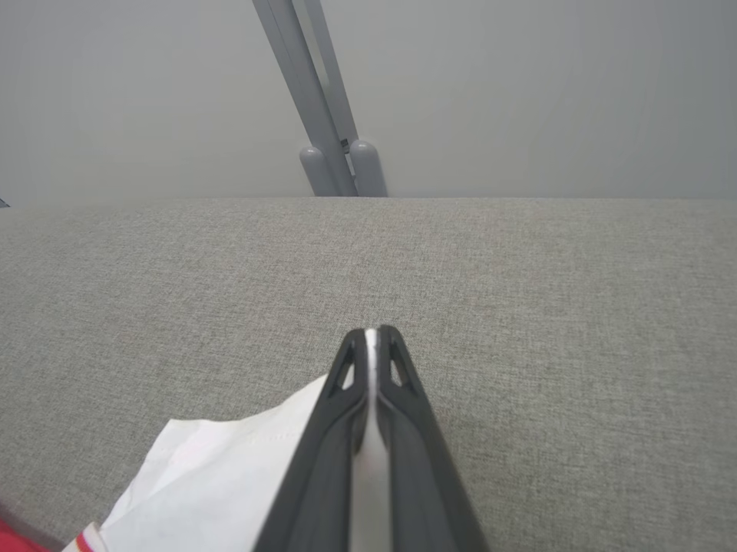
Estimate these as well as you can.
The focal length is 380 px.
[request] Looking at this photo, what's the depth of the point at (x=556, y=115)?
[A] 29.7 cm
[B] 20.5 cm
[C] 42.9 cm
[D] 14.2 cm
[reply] C
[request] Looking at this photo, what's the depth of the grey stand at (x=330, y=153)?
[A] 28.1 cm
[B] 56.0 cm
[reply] B
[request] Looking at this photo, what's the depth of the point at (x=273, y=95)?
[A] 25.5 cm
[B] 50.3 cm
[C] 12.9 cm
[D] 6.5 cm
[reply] B
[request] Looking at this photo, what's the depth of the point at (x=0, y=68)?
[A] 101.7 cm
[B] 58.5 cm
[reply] B
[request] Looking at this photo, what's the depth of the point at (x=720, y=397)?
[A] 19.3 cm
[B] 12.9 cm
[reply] B
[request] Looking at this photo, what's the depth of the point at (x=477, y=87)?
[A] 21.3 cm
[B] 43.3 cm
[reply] B
